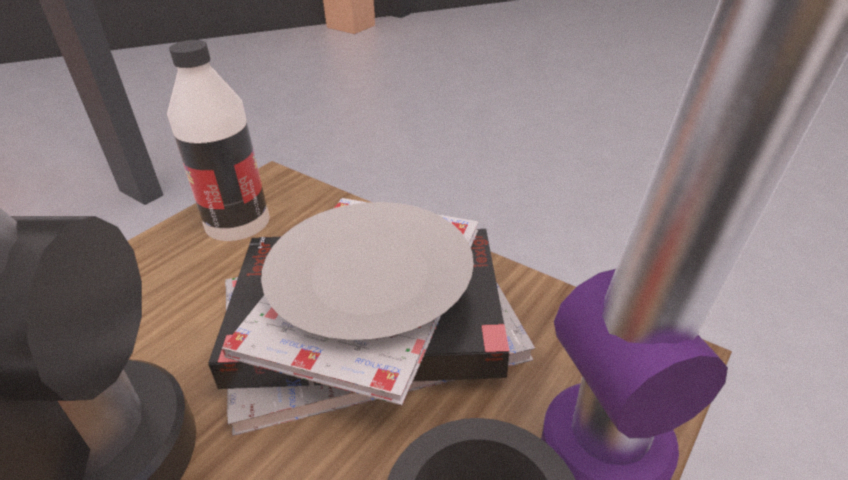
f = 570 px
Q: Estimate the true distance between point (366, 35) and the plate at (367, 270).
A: approx 283.3 cm
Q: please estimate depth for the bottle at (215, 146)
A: Its depth is about 49.6 cm.
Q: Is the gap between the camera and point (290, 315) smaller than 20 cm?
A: No.
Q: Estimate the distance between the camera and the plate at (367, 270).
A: Depth: 43.1 cm.
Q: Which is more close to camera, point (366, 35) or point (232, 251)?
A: That's point (232, 251).
